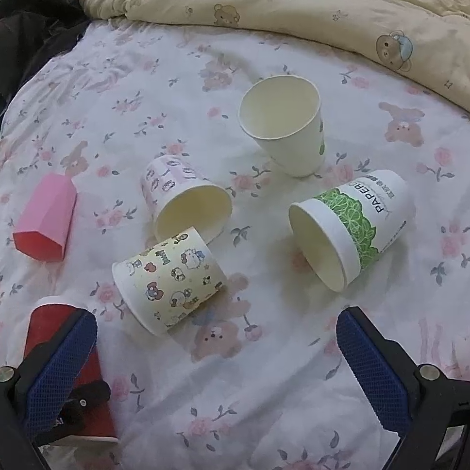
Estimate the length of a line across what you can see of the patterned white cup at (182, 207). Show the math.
Real size: about 8.8 cm
Edge pixels: (141, 177), (218, 234)
Apparent size = sqrt((218 - 141)^2 + (234 - 177)^2) = 96 px
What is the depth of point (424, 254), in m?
0.197
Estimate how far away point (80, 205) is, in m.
0.350
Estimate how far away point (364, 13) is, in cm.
27.3
